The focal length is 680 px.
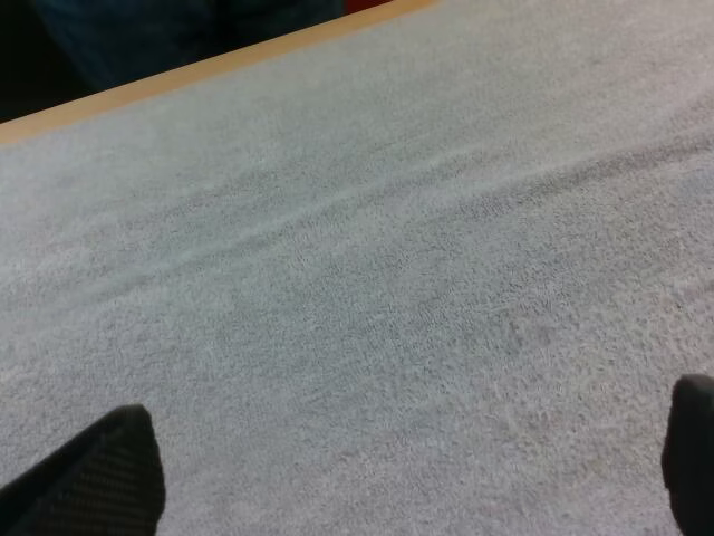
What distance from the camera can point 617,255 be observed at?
0.361 meters

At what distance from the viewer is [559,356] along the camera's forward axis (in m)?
0.326

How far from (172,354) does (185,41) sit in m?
0.312

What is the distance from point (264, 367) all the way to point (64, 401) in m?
0.103

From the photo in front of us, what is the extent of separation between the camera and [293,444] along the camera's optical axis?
31.3cm

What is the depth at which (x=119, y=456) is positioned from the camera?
0.277 feet

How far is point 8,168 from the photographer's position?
0.460 meters

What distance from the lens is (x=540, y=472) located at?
0.291 metres

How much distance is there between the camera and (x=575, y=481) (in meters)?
0.287

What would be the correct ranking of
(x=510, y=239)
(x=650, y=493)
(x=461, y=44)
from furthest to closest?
1. (x=461, y=44)
2. (x=510, y=239)
3. (x=650, y=493)

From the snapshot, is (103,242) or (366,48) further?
(366,48)

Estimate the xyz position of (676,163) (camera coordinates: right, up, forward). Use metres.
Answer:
(0.178, 0.068, 0.399)

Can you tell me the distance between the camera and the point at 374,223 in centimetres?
39.3

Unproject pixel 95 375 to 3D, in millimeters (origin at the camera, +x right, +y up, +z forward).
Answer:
(-142, -49, 351)

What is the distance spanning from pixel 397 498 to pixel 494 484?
42 mm

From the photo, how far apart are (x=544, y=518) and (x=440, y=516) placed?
42 mm

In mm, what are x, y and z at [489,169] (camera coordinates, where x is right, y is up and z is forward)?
(71, 67, 411)

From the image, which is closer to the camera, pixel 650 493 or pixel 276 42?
pixel 650 493

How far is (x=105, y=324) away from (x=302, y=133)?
0.573 feet

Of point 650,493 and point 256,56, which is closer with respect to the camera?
point 650,493

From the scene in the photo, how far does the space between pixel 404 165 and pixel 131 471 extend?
35.0 cm

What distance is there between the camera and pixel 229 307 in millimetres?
368

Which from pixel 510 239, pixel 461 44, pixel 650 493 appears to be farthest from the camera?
pixel 461 44
